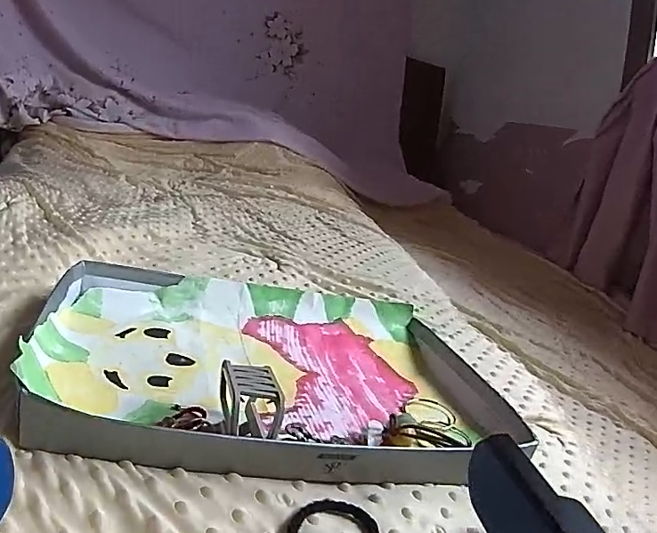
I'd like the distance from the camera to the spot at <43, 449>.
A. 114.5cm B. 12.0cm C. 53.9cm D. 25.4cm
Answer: D
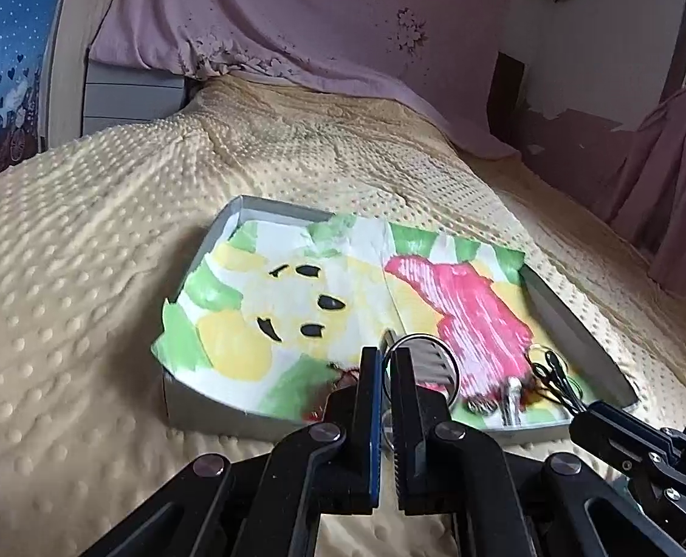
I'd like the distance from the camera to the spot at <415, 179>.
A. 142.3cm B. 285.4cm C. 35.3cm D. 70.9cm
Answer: D
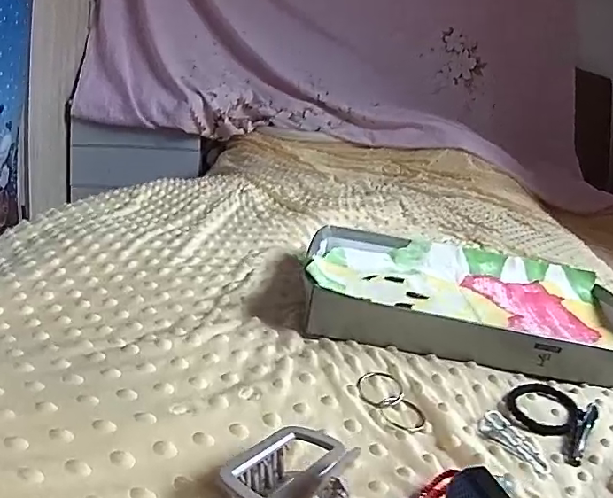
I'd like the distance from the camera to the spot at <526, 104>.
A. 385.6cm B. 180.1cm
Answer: B
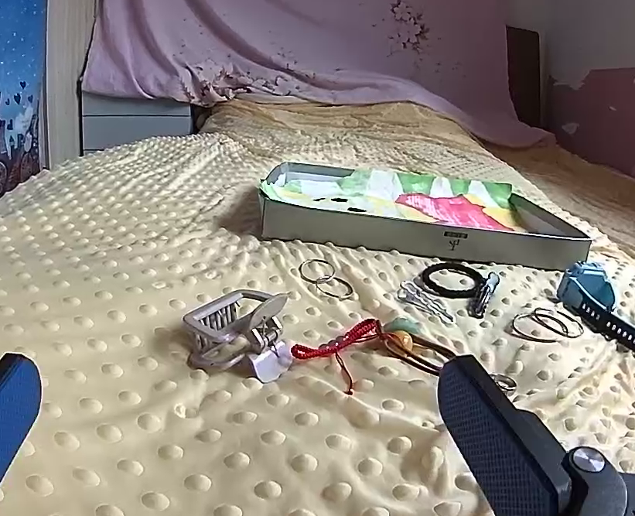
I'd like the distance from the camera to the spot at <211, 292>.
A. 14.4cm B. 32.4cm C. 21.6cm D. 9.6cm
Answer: B
